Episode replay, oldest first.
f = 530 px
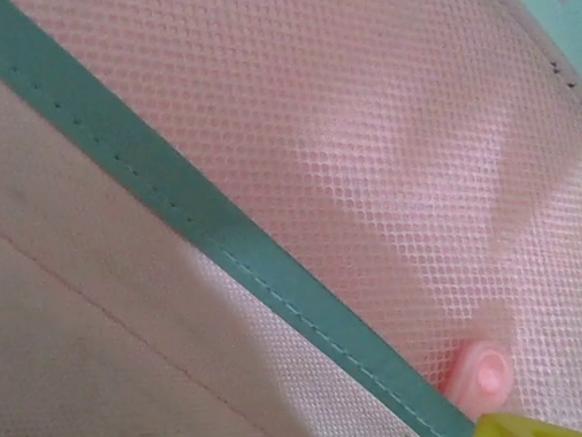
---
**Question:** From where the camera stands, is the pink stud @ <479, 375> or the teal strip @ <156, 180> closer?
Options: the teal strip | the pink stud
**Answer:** the teal strip

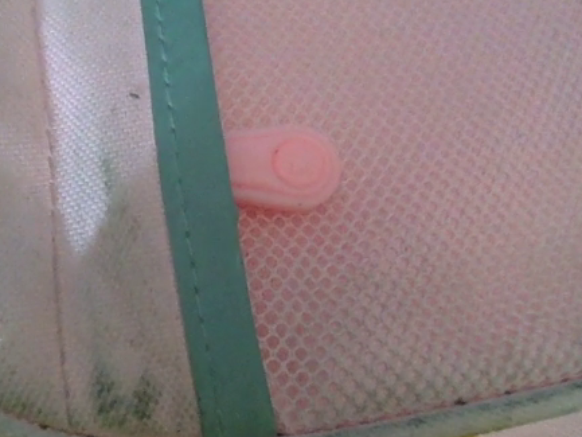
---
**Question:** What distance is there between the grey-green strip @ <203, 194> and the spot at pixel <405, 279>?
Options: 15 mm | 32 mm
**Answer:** 32 mm

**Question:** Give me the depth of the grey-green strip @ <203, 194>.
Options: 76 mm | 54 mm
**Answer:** 76 mm

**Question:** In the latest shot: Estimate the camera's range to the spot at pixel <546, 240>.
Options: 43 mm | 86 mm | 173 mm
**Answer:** 86 mm

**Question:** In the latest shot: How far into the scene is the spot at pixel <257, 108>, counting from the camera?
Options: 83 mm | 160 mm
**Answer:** 83 mm

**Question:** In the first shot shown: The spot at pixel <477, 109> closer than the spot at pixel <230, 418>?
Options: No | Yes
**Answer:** No

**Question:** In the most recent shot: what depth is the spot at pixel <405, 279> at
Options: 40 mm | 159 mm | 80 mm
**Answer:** 80 mm

